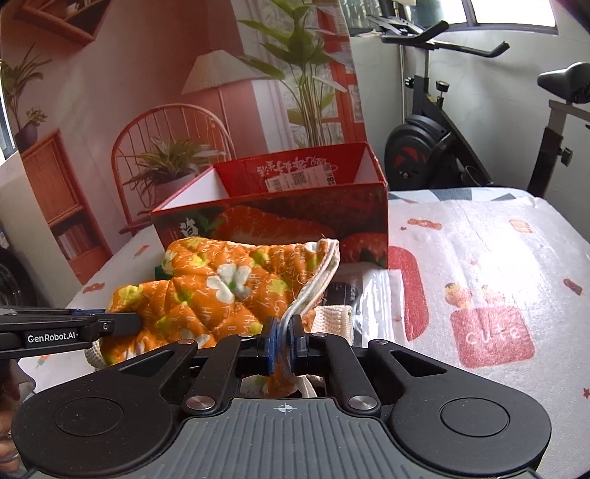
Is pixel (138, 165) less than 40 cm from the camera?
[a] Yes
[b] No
[b]
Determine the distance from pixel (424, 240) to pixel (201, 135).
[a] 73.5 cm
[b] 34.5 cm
[a]
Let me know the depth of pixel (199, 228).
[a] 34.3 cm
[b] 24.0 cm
[a]
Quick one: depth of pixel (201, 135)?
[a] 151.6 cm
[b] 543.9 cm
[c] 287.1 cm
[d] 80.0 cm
[d]
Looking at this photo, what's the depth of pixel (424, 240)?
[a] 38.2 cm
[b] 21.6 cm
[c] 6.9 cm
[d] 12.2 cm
[a]
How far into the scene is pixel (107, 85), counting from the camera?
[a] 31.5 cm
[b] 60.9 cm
[b]
